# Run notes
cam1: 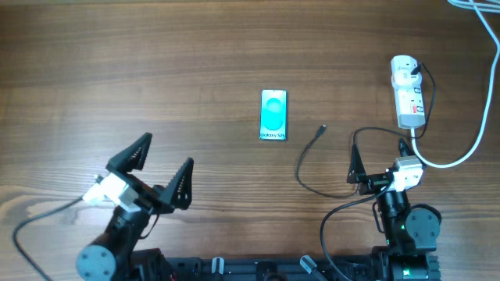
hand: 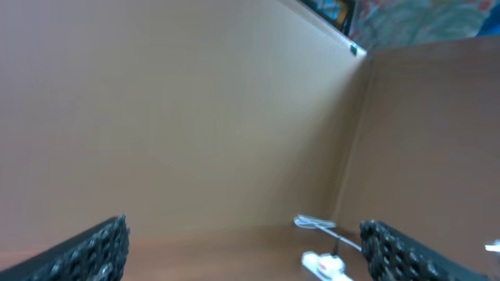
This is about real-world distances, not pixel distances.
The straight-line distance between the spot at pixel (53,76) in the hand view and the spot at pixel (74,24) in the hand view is 11.0 cm.
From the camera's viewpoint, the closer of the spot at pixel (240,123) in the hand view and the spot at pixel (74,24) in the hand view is the spot at pixel (74,24) in the hand view.
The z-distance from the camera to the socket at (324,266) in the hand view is 64.3 cm.
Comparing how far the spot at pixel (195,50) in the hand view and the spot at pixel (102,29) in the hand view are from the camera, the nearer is the spot at pixel (102,29) in the hand view.
